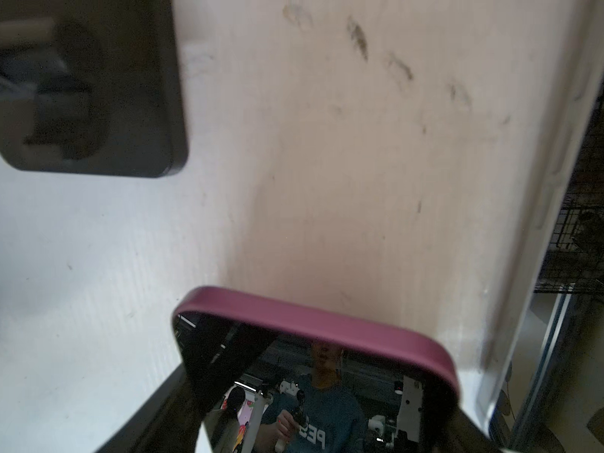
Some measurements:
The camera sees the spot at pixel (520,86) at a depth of 6.5 centimetres.
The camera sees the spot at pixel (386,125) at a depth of 7.3 centimetres.
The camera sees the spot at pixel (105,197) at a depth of 9.6 centimetres.
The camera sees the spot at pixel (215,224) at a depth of 9.2 centimetres.
